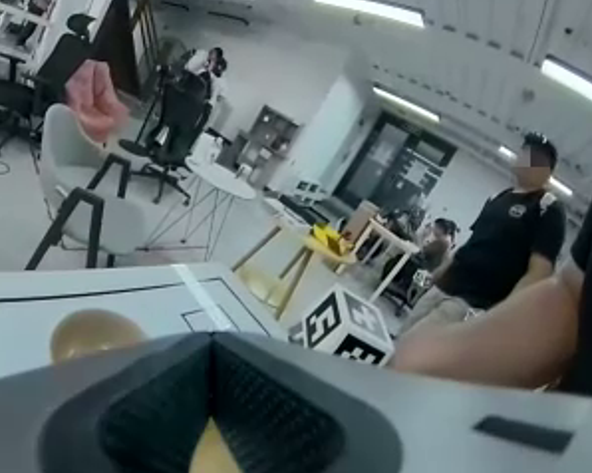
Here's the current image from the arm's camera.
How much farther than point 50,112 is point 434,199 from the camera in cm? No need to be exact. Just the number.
443

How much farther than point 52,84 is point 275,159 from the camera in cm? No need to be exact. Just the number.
316

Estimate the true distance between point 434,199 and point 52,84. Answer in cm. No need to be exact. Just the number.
554

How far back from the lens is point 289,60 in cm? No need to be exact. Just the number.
435

